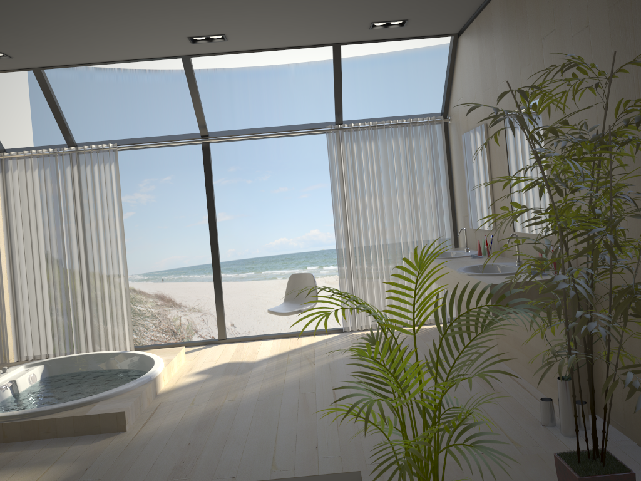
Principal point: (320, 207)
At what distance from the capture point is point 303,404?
12.0 ft

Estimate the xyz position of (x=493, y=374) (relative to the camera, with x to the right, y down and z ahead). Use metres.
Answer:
(1.23, 1.19, 3.93)

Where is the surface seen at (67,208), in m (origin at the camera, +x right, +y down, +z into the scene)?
(-2.51, 0.02, 5.50)

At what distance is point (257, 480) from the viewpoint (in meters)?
2.66

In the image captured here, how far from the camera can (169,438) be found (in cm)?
327

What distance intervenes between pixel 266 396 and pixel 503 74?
2.86 metres

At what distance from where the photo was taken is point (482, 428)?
9.94ft

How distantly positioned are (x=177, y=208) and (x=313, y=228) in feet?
12.7

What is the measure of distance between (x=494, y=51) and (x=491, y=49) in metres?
0.06

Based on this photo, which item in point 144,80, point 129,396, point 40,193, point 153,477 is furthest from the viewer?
point 144,80

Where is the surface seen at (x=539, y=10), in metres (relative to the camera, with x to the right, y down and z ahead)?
(1.33, -1.19, 3.36)

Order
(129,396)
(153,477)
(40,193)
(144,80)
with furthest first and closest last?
(144,80) → (40,193) → (129,396) → (153,477)

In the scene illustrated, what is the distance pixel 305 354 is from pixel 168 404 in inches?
54.8

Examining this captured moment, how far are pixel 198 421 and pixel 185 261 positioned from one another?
40.4ft

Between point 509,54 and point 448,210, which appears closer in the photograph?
point 509,54

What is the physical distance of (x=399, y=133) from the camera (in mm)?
5614

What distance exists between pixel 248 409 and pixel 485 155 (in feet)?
8.77

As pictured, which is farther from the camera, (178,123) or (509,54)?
(178,123)

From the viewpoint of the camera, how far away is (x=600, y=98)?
2.76 meters

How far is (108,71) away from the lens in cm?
1480

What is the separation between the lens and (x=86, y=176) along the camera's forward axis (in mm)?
5483

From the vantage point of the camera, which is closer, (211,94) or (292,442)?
(292,442)

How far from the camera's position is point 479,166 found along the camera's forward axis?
4689 millimetres
